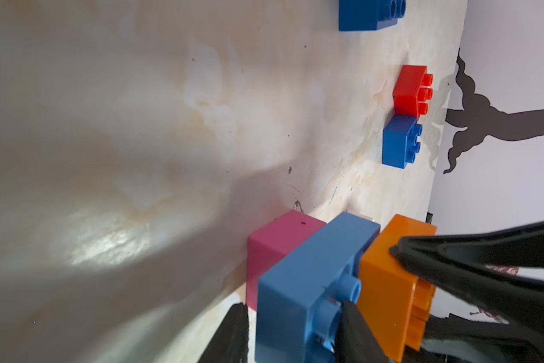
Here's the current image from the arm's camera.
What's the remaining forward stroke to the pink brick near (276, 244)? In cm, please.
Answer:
2.0 centimetres.
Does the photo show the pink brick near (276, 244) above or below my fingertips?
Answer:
Above.
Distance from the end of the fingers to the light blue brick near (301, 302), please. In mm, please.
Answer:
20 millimetres.
